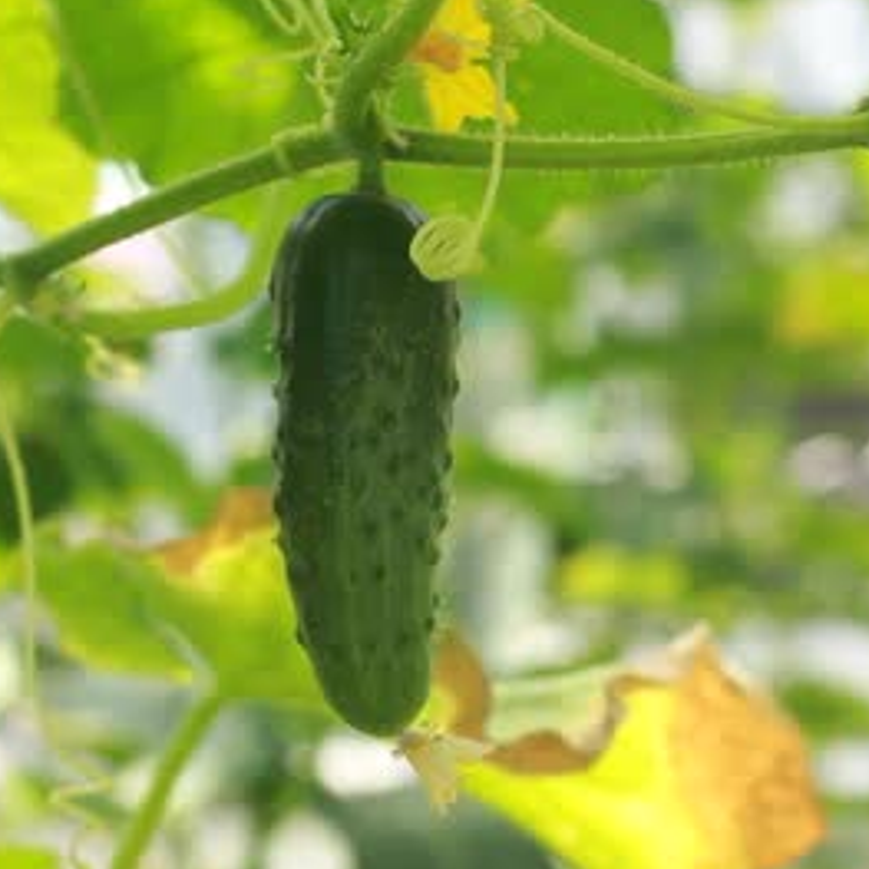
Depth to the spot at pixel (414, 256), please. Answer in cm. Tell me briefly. 61.2 centimeters, roughly.
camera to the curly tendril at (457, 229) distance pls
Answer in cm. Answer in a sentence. It's 61.1 centimeters away.
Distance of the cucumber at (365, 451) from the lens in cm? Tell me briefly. 62.3 centimeters.
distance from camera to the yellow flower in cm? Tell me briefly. Around 60.8 centimeters.
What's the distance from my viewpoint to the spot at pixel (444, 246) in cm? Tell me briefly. Somewhere near 61.5 centimeters.
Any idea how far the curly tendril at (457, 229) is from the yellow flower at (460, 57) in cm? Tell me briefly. About 3.2 centimeters apart.
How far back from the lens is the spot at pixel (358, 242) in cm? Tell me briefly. Estimated at 61.8 centimeters.
